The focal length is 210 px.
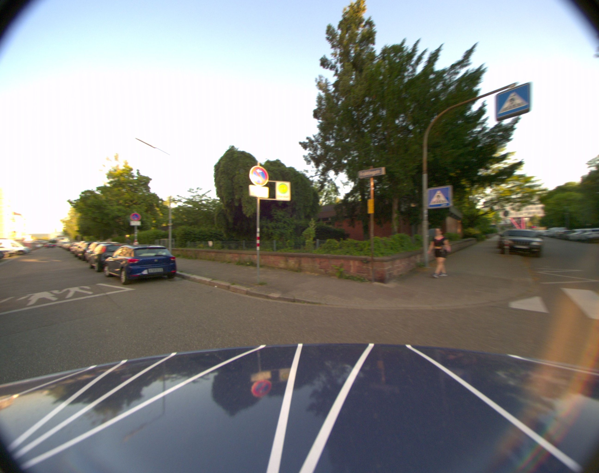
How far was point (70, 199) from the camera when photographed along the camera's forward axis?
3033cm

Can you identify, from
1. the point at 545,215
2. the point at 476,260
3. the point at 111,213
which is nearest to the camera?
the point at 476,260

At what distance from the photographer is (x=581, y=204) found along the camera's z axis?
38.9 meters

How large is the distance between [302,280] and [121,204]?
38059 mm

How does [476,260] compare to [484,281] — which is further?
[476,260]

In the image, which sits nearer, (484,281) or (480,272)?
(484,281)

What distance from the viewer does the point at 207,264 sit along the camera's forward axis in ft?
41.2

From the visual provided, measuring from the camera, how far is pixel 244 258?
34.8 feet

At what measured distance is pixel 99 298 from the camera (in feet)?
21.1

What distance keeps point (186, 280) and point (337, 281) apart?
5.99 meters

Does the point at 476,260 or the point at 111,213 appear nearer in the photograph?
the point at 476,260

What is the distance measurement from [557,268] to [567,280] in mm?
3287

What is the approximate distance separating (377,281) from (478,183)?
46.6ft

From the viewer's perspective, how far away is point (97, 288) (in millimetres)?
7651

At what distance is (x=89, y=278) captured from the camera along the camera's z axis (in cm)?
990

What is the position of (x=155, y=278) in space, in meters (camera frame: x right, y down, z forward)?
(-5.37, 1.48, 7.80)

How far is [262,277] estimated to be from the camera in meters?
8.16

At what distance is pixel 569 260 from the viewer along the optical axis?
11.5 meters

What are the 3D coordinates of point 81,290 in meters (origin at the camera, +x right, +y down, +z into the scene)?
(-7.72, 1.83, 7.42)

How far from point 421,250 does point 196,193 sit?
658 inches

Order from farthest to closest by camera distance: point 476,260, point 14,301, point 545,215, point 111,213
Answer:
1. point 545,215
2. point 111,213
3. point 476,260
4. point 14,301

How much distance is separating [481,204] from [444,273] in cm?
3480

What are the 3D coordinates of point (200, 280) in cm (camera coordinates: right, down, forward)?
(-387, 160, 809)
